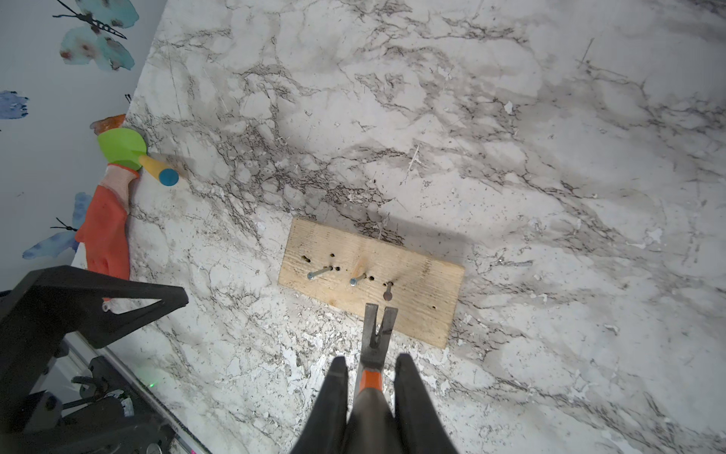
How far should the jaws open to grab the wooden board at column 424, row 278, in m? 0.079 metres
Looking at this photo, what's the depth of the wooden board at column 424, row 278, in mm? 265 millimetres
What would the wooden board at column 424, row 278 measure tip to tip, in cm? 19.8 centimetres
